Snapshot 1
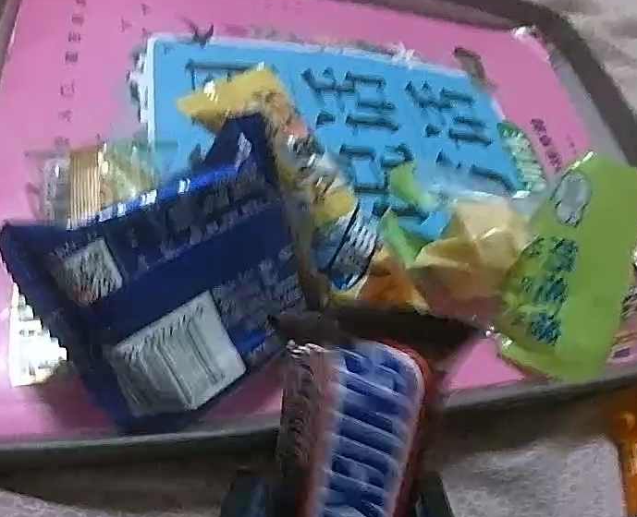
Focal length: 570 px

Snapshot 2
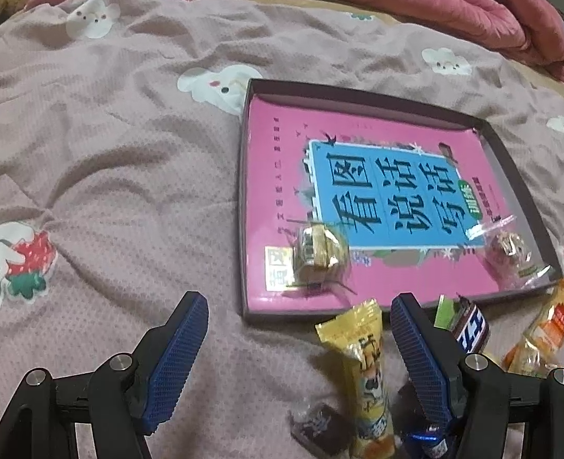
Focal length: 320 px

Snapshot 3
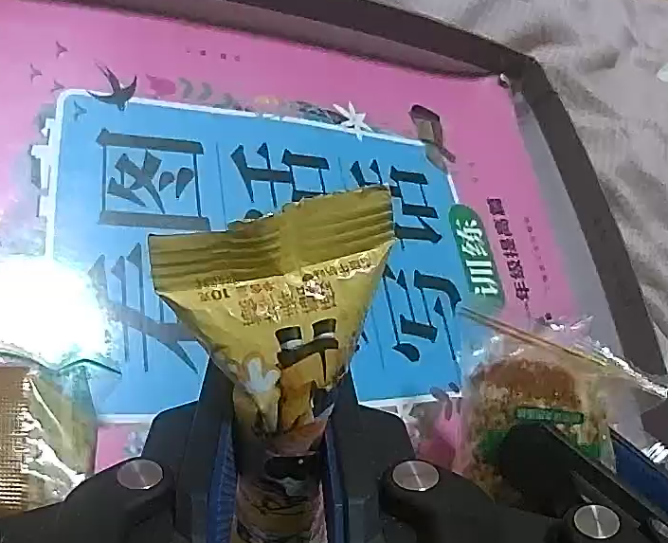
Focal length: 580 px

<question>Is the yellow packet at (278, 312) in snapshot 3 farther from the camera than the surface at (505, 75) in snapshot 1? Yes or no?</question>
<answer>no</answer>
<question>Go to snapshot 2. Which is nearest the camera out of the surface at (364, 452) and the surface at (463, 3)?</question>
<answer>the surface at (364, 452)</answer>
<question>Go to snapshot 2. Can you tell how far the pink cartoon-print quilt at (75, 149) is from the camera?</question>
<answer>8.9 in</answer>
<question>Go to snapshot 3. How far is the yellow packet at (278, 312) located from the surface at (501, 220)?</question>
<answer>7.7 in</answer>
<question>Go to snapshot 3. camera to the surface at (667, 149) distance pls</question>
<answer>13.9 in</answer>
